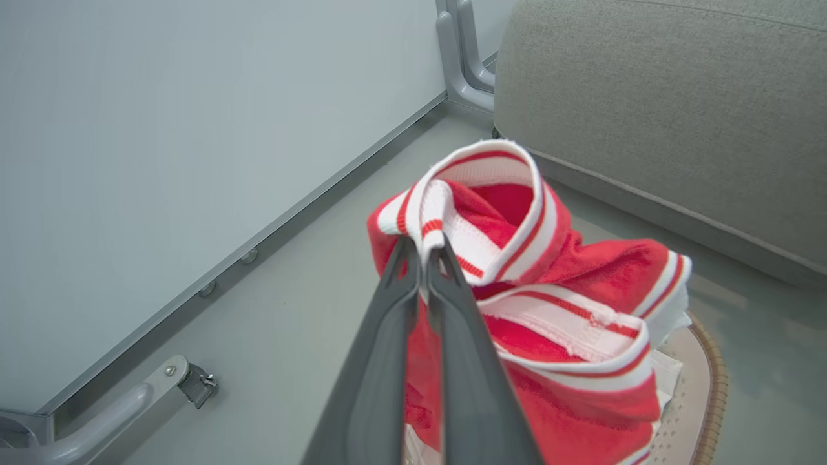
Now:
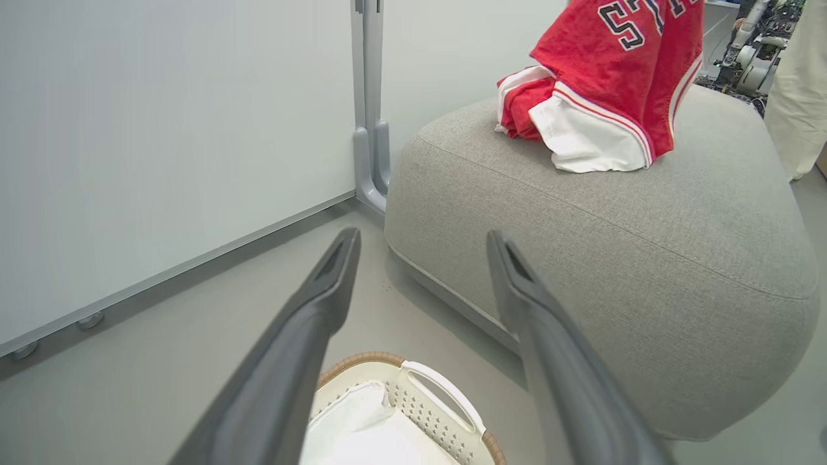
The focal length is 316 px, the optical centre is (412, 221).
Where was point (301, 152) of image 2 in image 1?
[387, 56]
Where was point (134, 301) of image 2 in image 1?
[275, 237]
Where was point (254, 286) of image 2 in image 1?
[373, 206]
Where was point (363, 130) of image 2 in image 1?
[446, 15]
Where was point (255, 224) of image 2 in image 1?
[359, 146]
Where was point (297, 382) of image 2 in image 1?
on the gripper
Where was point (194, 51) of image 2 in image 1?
out of view
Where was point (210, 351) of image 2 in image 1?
[354, 268]
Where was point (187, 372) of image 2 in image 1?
[340, 288]
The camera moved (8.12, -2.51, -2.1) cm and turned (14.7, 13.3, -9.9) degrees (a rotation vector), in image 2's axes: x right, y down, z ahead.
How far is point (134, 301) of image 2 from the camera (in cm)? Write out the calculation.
Match in image 1: (275, 237)
Lens distortion: too large to triangulate
Estimated depth ≈ 57.2 cm
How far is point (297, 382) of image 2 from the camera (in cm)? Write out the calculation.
Match in image 1: it moves with the camera, so can't triangulate
Estimated depth ≈ 6.0 cm
